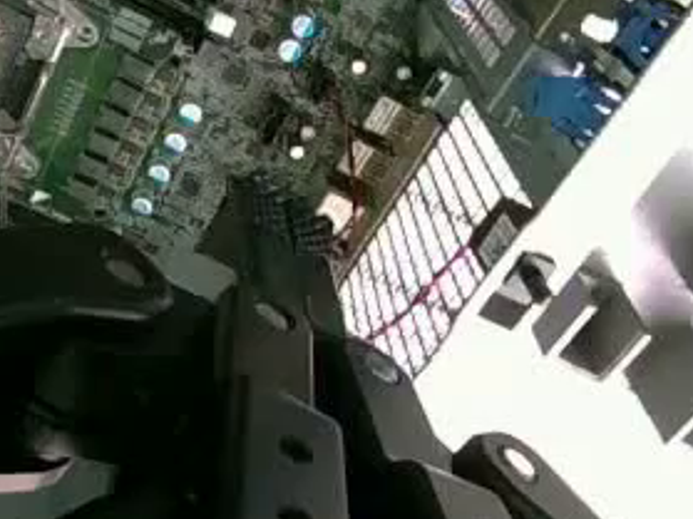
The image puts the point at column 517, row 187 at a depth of 25.7 cm.
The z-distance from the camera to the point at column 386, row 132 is 34.9 cm.
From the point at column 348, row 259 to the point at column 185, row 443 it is 24.8 cm.
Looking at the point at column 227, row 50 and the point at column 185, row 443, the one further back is the point at column 227, row 50.
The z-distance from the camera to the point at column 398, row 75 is 34.5 cm.
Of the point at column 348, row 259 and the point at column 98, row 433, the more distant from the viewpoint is the point at column 348, row 259.
